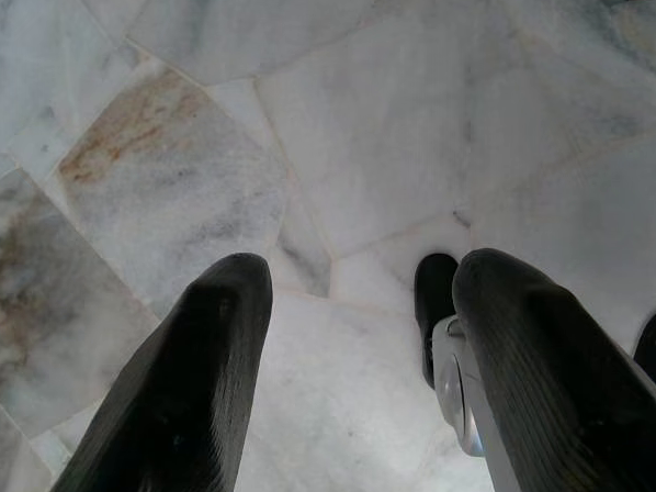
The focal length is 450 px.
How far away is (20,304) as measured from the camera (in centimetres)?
78.8

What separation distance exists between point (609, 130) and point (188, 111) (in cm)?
64.2

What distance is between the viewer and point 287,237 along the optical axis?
69.8 cm

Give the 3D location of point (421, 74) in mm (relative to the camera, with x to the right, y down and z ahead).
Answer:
(141, -259, 667)

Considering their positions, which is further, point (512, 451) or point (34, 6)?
point (34, 6)

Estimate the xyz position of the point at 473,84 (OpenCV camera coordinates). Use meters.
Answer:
(0.216, -0.240, 0.655)

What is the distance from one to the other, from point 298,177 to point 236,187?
104 mm

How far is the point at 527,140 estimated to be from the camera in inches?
25.22

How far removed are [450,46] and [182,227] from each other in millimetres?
504

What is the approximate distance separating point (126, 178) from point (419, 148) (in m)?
0.48

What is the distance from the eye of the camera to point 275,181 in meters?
0.70

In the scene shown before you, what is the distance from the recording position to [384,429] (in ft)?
2.20

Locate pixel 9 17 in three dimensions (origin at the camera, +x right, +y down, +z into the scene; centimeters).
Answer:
(-57.7, -41.5, 80.8)

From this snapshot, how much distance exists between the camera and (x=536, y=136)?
639 millimetres

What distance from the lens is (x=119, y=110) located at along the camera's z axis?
29.85 inches

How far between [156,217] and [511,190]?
22.05 inches

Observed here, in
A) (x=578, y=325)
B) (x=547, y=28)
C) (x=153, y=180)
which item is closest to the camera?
(x=578, y=325)

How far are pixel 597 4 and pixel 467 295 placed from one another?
73.7 cm

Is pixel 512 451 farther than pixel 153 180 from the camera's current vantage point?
No

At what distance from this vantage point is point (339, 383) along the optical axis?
0.68 meters

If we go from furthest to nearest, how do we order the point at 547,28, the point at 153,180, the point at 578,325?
the point at 153,180
the point at 547,28
the point at 578,325

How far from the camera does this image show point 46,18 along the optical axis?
2.598 ft
